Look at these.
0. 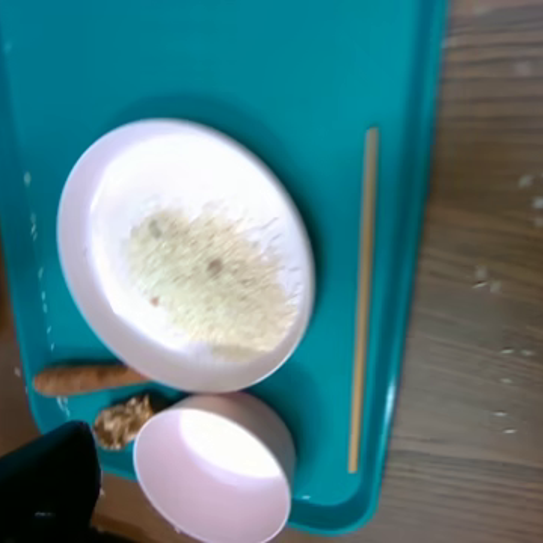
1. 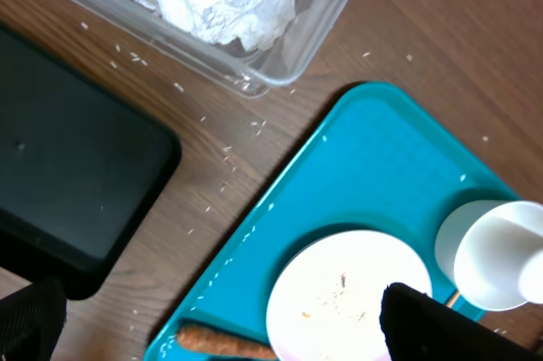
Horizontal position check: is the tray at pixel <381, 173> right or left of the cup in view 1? left
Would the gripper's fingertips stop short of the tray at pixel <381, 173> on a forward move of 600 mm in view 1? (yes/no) no
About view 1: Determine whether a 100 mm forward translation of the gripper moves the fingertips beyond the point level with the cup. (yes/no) no
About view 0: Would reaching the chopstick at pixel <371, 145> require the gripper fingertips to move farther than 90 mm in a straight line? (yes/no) yes
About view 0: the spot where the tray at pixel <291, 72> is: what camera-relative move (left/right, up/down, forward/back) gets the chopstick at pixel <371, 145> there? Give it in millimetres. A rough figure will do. 45 mm to the left, then 42 mm up, then 2 mm forward
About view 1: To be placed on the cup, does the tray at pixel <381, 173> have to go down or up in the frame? down
